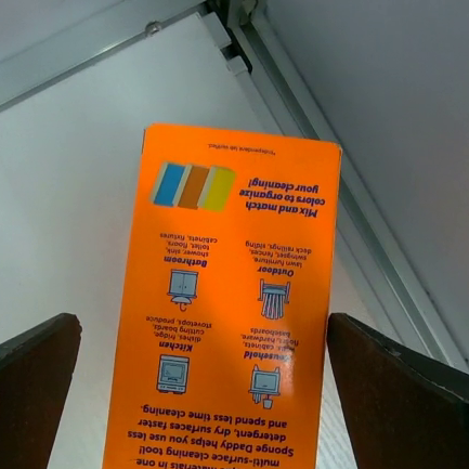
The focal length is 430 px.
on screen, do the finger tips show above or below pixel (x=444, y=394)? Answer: Above.
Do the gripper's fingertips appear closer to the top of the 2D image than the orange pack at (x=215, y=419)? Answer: Yes.
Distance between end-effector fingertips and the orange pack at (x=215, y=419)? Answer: 1.3in.
